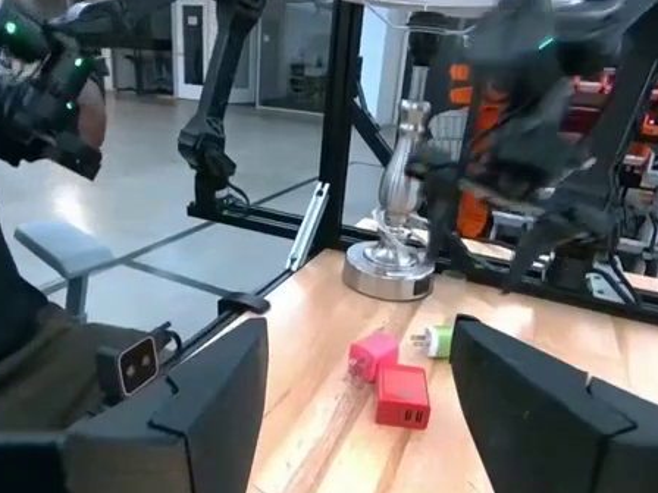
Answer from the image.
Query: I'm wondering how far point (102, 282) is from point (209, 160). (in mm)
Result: 1680 mm
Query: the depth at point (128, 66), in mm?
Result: 5543 mm
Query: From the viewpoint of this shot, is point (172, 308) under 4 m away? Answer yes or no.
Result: Yes
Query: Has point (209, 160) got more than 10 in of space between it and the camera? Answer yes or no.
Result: Yes
